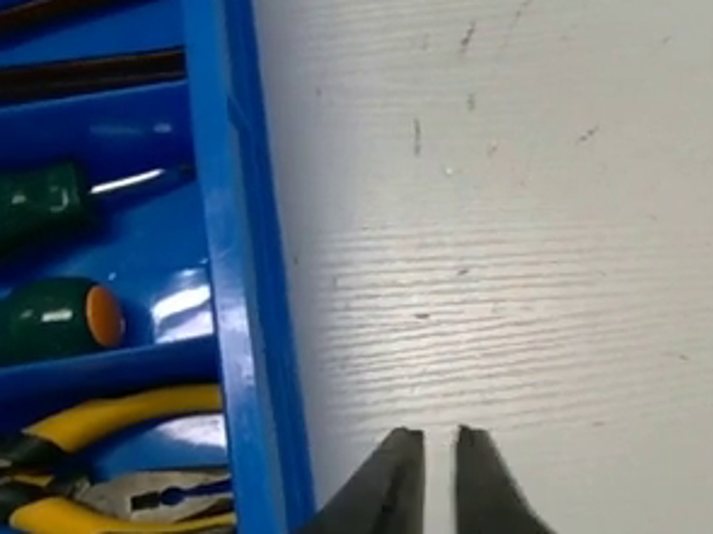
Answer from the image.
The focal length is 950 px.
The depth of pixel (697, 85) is 350 mm.
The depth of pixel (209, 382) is 330 mm.
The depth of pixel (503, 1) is 369 mm.
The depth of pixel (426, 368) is 338 mm.
